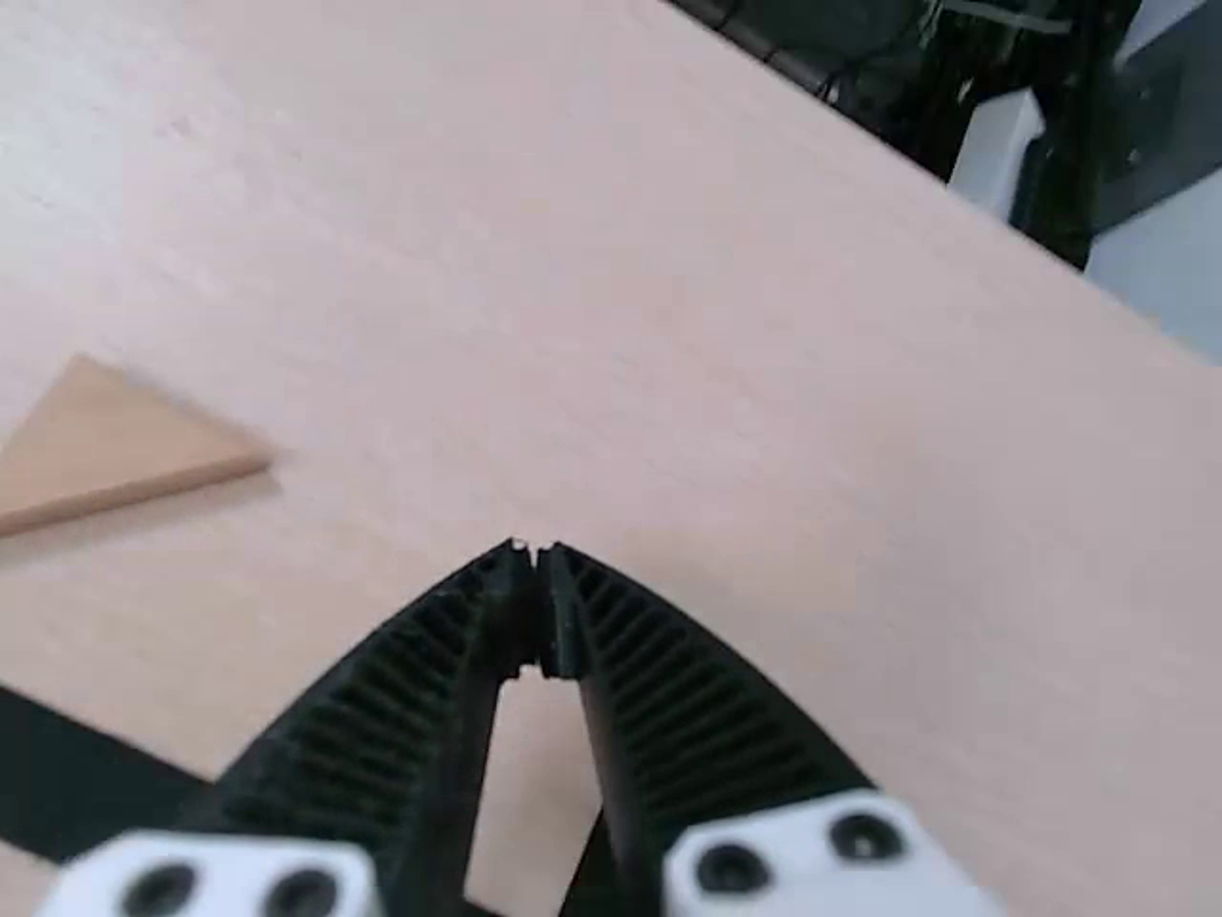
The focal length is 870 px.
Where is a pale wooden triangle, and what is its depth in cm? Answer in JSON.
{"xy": [115, 449], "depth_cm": 14.5}
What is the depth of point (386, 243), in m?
0.171
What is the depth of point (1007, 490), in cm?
20.1
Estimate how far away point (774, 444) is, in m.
0.186
